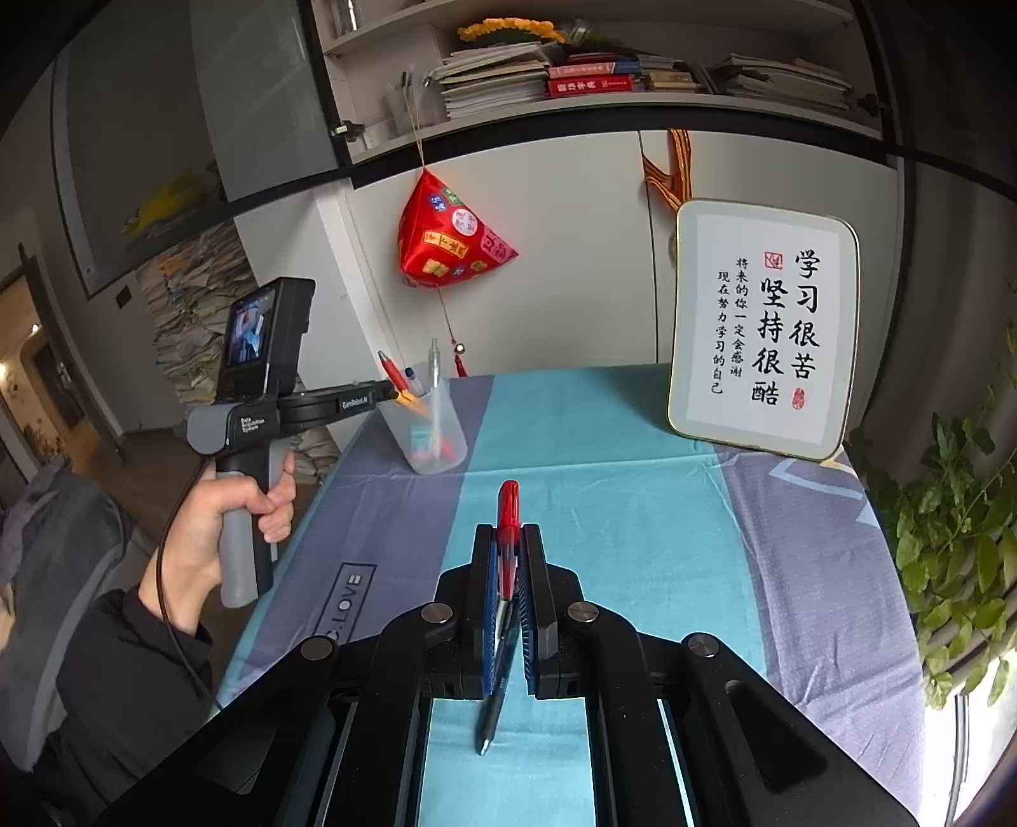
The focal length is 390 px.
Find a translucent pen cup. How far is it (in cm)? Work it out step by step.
Pixel: (425, 426)
Edges: (398, 442), (458, 419)
Size in the image = √((458 − 398)² + (442 − 419)²) = 64 px
Actual size ≈ 6.6 cm
Distance = focal length × actual size ÷ size in the image = 390 × 6.6 ÷ 64 = 40.2 cm
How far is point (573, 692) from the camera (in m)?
0.069
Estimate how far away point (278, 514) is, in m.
0.222
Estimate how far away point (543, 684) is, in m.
0.068
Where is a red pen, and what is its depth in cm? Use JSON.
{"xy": [506, 538], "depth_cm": 11.9}
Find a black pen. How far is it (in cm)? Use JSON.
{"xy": [492, 705], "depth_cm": 21.2}
